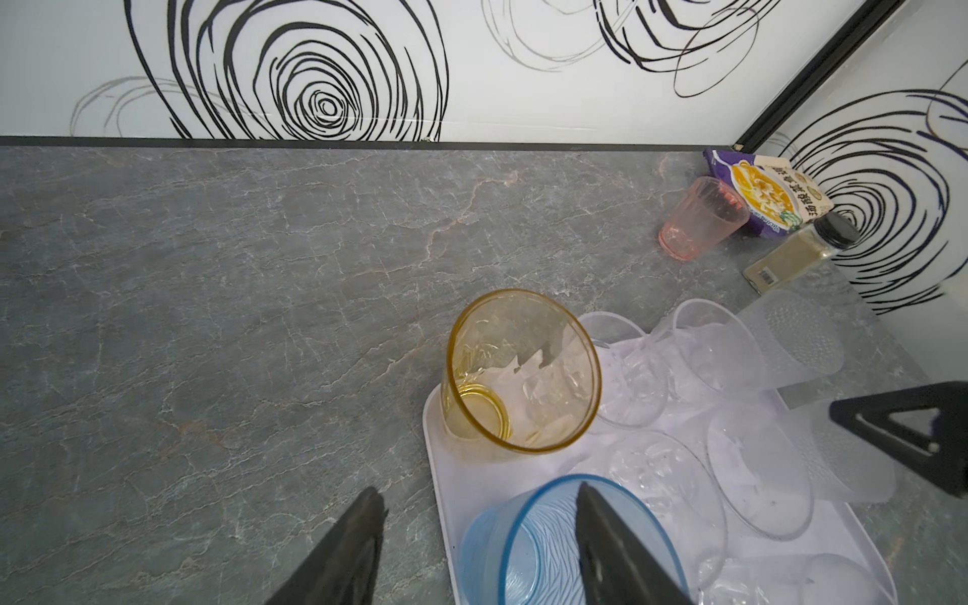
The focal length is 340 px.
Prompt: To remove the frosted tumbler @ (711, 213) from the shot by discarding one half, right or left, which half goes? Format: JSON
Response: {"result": "right"}

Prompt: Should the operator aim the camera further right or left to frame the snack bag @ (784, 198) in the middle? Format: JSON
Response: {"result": "right"}

